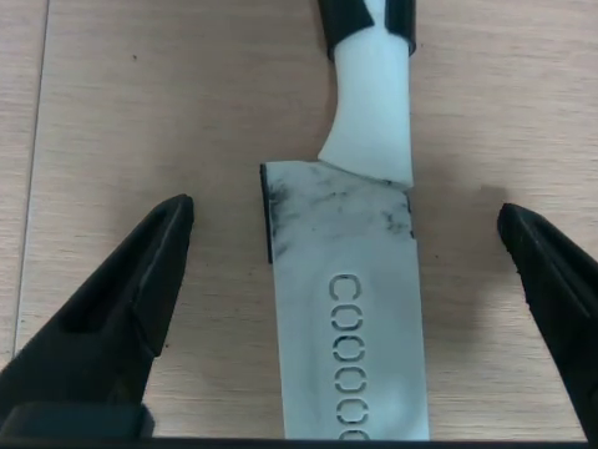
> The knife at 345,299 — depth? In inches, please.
4.6 inches
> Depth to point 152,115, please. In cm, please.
13.5 centimeters
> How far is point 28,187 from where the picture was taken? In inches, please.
5.2 inches
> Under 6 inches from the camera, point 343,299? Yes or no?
yes
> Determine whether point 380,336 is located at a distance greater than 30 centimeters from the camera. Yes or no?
no
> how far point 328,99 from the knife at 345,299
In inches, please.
2.6 inches
